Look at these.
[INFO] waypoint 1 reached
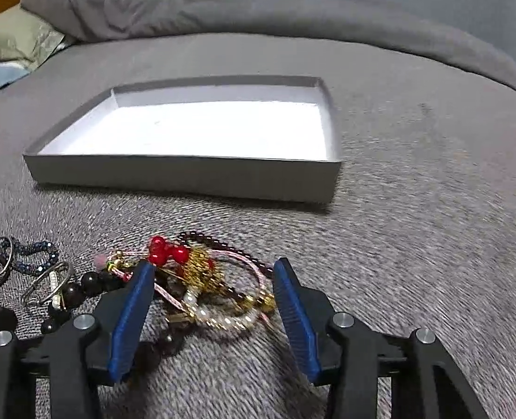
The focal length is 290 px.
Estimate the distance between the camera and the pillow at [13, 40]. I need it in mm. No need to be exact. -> The camera is 634 millimetres from the pillow at [13, 40].
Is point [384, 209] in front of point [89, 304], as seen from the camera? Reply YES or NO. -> NO
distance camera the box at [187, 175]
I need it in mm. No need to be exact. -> Close to 198 millimetres.
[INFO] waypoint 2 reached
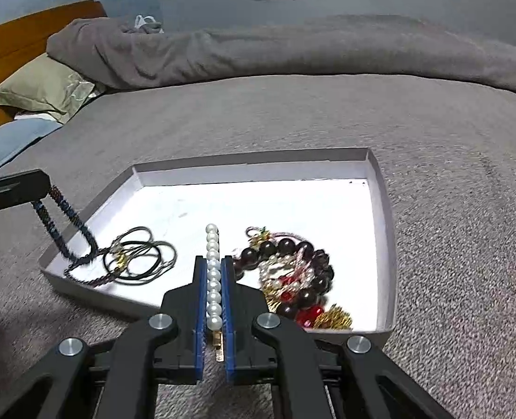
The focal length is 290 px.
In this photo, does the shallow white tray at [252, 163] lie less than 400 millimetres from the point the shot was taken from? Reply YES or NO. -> YES
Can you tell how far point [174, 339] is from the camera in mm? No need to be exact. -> Approximately 74 millimetres.
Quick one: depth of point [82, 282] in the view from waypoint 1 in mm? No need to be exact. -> Point [82, 282] in the view from waypoint 1 sits about 148 millimetres away.
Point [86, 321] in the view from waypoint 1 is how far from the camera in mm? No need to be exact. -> The camera is 69 millimetres from point [86, 321] in the view from waypoint 1.
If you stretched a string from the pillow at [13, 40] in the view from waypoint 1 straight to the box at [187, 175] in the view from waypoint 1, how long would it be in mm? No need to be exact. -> About 1123 millimetres apart.
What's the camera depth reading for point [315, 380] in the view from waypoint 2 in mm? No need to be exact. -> It's about 61 millimetres away.
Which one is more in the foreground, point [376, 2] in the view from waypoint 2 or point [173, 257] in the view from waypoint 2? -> Point [173, 257] in the view from waypoint 2 is closer to the camera.
